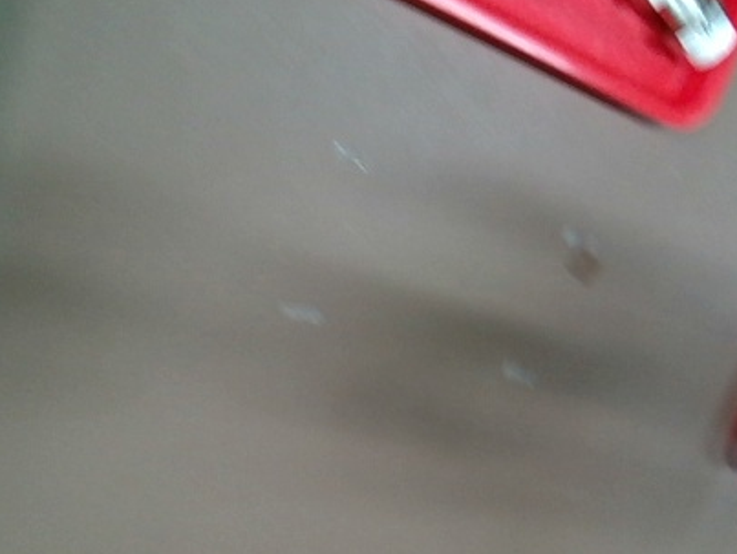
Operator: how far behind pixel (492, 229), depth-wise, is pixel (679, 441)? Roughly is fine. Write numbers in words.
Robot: Five inches
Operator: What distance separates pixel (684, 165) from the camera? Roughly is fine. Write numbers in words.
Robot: Twenty-four inches
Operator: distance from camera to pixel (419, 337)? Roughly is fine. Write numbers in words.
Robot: Twenty-four inches
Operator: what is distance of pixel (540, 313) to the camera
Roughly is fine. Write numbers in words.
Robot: Twenty-five inches
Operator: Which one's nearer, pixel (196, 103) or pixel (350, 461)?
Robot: Pixel (196, 103)
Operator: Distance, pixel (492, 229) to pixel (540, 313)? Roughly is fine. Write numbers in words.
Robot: Four inches
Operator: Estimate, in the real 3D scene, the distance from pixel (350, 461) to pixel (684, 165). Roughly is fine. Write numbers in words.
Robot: Sixteen inches
